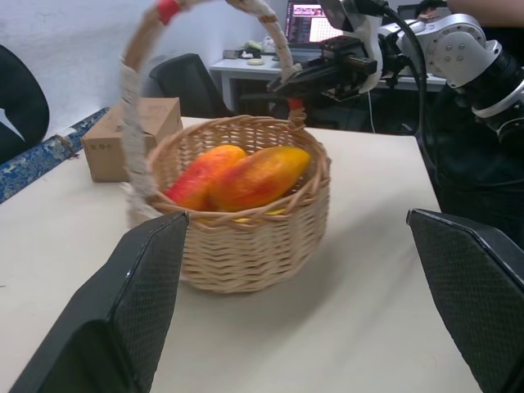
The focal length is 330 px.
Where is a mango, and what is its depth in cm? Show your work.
Pixel: (260, 178)
Opposite edges: (211, 202), (309, 155)
Apparent size = √((309 − 211)² + (202 − 155)²) = 109 px
True size ≈ 11.3 cm
Depth = focal length × true size ÷ apparent size = 330 × 11.3 ÷ 109 = 34.2 cm
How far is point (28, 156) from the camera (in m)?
0.587
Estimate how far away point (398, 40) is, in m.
0.319
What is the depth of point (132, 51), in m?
0.215
